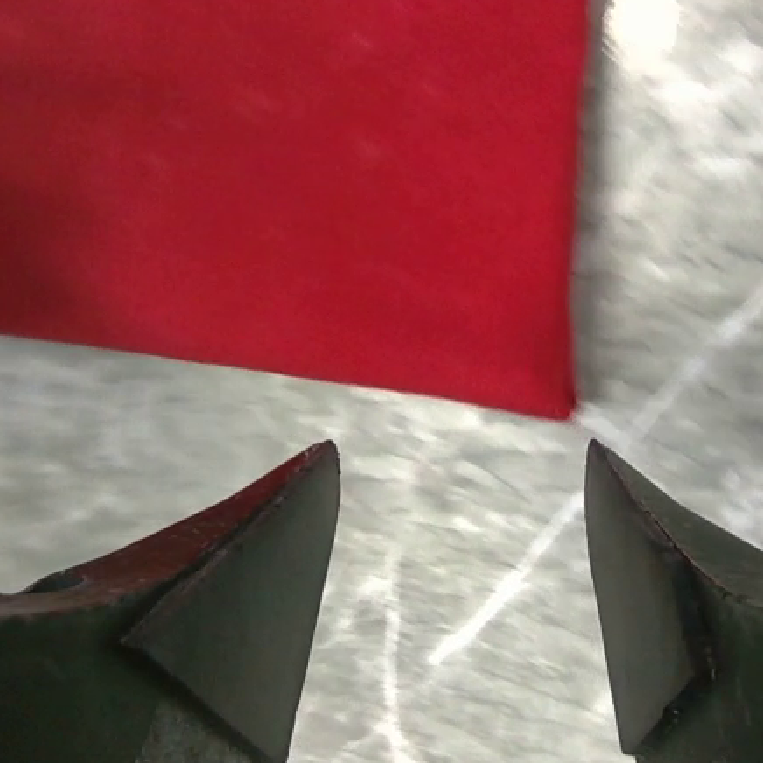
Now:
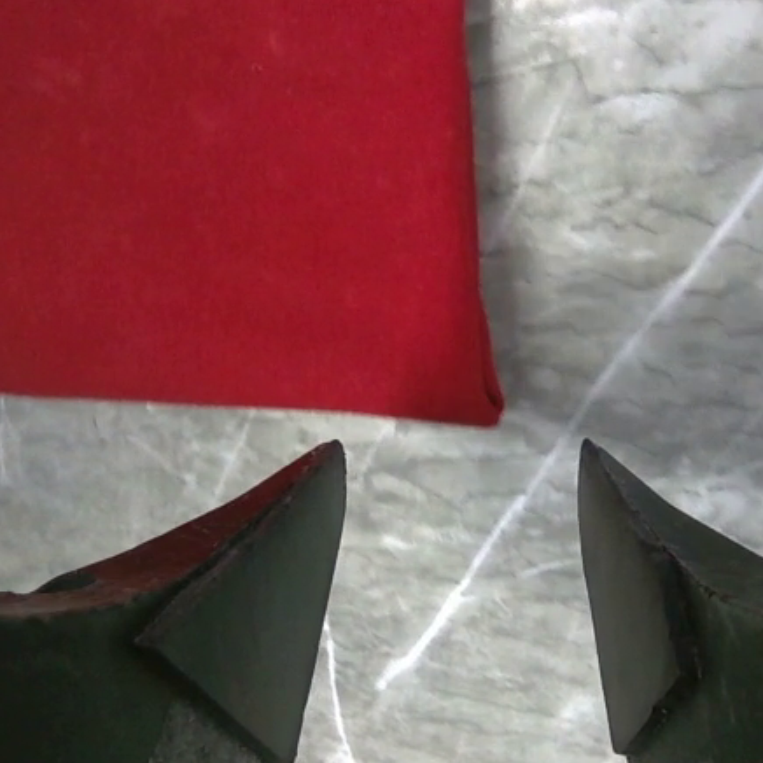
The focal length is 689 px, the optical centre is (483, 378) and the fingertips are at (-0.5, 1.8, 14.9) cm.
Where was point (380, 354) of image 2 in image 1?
[477, 352]
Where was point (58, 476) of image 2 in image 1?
[184, 435]
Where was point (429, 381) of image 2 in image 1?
[515, 380]
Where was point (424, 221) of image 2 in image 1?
[529, 242]
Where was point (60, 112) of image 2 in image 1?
[254, 132]
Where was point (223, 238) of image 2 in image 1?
[364, 243]
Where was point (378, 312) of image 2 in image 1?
[481, 315]
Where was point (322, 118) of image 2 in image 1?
[461, 151]
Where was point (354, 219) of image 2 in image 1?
[473, 236]
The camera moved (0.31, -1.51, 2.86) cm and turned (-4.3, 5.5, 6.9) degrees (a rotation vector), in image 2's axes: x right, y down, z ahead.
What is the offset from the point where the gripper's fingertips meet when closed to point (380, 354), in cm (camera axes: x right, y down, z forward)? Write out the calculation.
In image 1: (477, 352)
Lens distortion: small
Corrected for the turn = (477, 352) rotated by (4.3, -5.5, -6.9) degrees = (404, 305)
Parallax in y = 305 - 354 = -49 px
Pixels from centre = 305 - 378 = -73 px
Depth = (focal length * move down - pixels from centre * move ahead) / parallax = (689 * (-1.51) - (-73) * 2.86) / (-49) = (-1040.39 - (-208.78)) / (-49) = -831.61 / (-49) = 17.0 cm
Right of the camera = (x - centre x) * depth / focal length = (380 - 483) * 17.0 / 689 = -2.5 cm
Down from the camera = (y - centre y) * depth / focal length = (354 - 378) * 17.0 / 689 = -0.6 cm
From the fingertips = (right, down, depth) - fingertips = (-2.5, -0.6, 17.0) - (-0.5, 1.8, 14.9) = (-2.0, -2.4, 2.1) cm
Would closing now pinch that exact spot? no
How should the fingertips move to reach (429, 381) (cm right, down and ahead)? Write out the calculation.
In image 1: (515, 380)
Lens distortion: small
Corrected for the turn = (515, 380) rotated by (4.3, -5.5, -6.9) degrees = (446, 328)
Parallax in y = 328 - 381 = -53 px
Pixels from centre = 328 - 378 = -50 px
Depth = (focal length * move down - pixels from centre * move ahead) / parallax = (689 * (-1.51) - (-50) * 2.86) / (-53) = (-1040.39 - (-143)) / (-53) = -897.39 / (-53) = 16.9 cm
Right of the camera = (x - centre x) * depth / focal length = (429 - 483) * 16.9 / 689 = -1.3 cm
Down from the camera = (y - centre y) * depth / focal length = (381 - 378) * 16.9 / 689 = 0.1 cm
From the fingertips = (right, down, depth) - fingertips = (-1.3, 0.1, 16.9) - (-0.5, 1.8, 14.9) = (-0.8, -1.7, 2.0) cm
Would closing now pinch that exact spot? no
